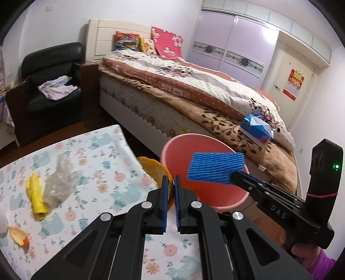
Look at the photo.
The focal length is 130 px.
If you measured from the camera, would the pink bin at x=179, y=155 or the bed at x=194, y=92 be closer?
pink bin

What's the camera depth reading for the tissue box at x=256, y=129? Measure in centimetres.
44.0

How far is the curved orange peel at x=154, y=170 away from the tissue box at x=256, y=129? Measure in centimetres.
47.2

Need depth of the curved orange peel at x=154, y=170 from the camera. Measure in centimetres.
14.0

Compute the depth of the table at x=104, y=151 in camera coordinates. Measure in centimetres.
28.7

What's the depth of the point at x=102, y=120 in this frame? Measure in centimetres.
117.1

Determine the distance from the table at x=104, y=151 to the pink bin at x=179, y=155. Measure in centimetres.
19.7

